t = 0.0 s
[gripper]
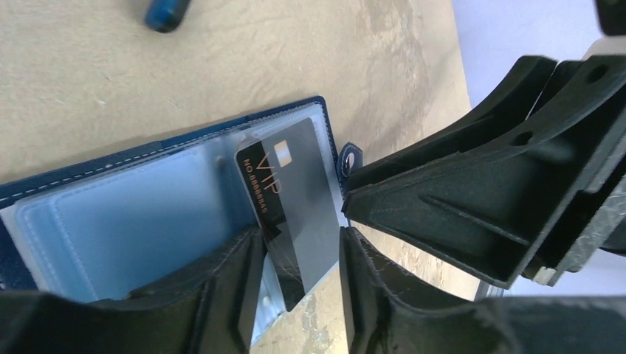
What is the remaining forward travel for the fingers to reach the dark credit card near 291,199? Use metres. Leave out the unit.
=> 0.020
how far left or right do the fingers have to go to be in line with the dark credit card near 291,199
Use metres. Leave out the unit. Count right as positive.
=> -0.005
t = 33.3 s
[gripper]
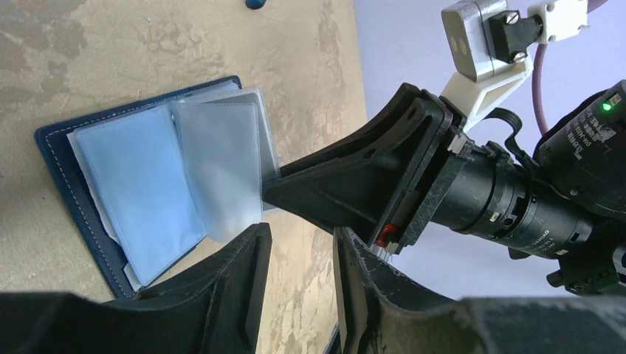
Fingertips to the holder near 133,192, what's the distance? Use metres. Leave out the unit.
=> 0.101
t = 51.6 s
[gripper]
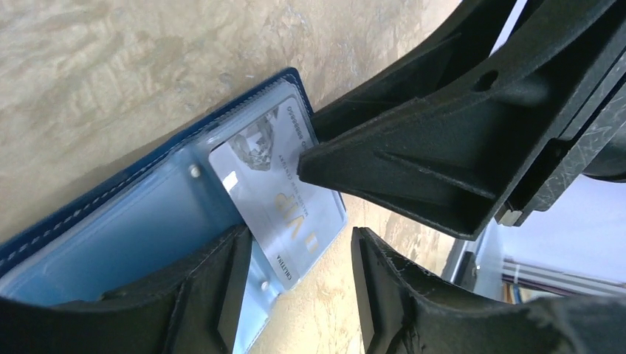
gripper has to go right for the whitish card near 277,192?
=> no
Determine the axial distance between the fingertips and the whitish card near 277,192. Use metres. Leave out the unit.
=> 0.017
